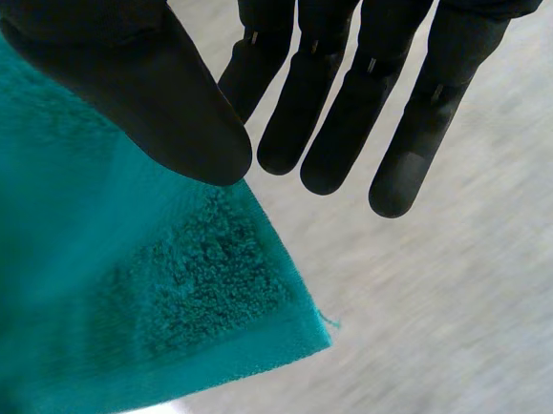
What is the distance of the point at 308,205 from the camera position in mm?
540

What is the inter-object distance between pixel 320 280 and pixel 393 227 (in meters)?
0.13

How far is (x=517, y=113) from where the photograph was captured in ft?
1.74

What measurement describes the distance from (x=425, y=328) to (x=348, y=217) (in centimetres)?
19.4

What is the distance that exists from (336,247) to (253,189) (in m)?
0.14

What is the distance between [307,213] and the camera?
540 millimetres

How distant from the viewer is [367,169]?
1.764 ft

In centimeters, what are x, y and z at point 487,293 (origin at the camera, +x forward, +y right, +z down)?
(53.3, 30.0, 12.3)

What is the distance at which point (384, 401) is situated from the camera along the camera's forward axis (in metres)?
0.54

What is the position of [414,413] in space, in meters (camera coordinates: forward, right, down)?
(0.534, 0.197, 0.295)

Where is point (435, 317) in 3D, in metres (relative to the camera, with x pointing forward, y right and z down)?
(0.535, 0.226, 0.157)

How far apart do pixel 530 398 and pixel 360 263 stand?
30.5 centimetres

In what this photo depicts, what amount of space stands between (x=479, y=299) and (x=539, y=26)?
0.40 m

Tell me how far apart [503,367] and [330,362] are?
0.24 m

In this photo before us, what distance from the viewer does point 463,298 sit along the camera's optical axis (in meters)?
0.53

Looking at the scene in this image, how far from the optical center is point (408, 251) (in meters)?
0.54

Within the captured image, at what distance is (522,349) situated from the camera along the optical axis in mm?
530

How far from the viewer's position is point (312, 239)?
1.772 ft
